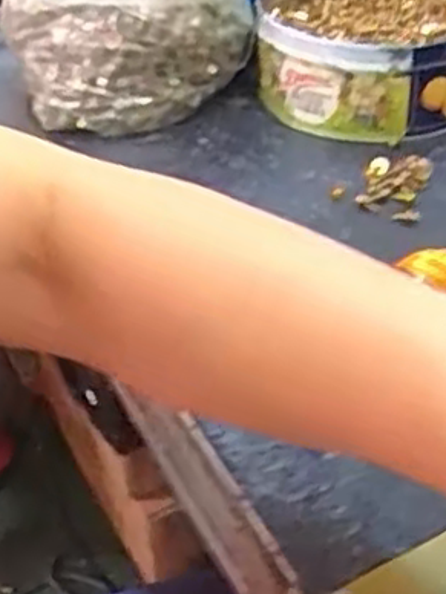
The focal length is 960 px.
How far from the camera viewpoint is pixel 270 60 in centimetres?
59.5

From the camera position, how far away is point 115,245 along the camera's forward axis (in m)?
0.31

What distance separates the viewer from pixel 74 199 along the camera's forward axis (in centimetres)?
32.2

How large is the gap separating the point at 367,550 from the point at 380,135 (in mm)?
303

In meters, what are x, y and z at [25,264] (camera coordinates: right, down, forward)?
(-0.065, -0.011, 0.322)

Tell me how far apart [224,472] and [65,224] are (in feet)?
0.44

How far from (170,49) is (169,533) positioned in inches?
27.62

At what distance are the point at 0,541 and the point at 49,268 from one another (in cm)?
113.8

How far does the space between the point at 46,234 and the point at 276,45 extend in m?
0.31

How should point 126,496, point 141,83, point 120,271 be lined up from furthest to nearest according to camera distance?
point 126,496, point 141,83, point 120,271

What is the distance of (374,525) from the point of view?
1.169 ft

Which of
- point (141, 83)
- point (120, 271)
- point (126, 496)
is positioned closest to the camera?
point (120, 271)

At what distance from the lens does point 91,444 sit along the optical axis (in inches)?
46.47

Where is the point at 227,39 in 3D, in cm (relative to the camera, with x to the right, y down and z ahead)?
(0.3, -16.2, 60.6)

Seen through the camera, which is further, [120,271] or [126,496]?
[126,496]

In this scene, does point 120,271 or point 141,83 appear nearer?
point 120,271

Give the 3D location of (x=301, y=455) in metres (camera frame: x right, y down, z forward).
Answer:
(0.032, 0.064, 0.386)

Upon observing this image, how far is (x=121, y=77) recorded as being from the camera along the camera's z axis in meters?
0.59

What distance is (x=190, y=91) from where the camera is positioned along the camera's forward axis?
0.61 metres

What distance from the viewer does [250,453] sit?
39.0 cm

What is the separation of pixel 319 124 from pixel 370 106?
1.47 inches

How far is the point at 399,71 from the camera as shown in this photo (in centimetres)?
55.0
